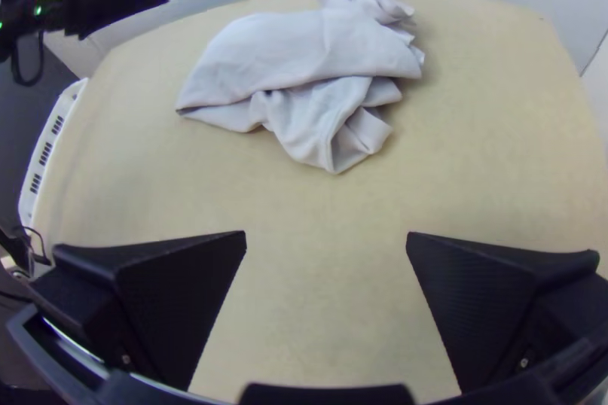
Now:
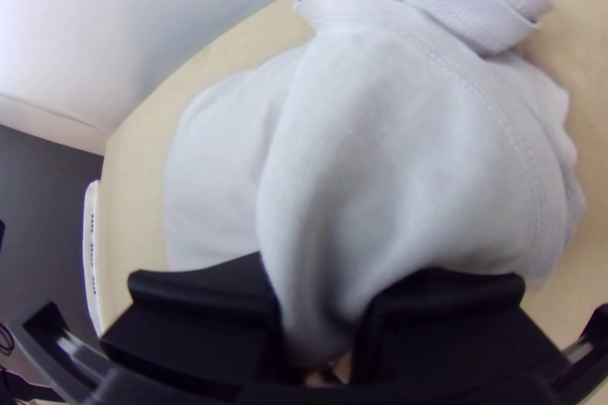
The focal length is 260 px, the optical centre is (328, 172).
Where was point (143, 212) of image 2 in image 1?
[155, 81]
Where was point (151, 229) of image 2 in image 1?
[160, 89]
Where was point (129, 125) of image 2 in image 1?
[152, 35]
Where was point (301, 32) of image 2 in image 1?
[311, 9]
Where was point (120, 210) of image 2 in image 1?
[120, 87]
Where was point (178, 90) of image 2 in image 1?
[216, 18]
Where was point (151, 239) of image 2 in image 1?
[158, 94]
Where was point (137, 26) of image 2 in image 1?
out of view
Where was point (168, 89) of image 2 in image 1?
[206, 16]
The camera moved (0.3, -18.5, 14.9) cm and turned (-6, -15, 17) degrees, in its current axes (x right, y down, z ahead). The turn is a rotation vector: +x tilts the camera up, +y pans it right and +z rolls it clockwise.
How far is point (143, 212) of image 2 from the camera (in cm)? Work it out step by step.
Match in image 1: (155, 81)
Lens distortion: too large to triangulate
Estimated depth ≈ 29.7 cm
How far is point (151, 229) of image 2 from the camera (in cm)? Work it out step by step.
Match in image 1: (160, 89)
Lens distortion: too large to triangulate
Estimated depth ≈ 27.5 cm
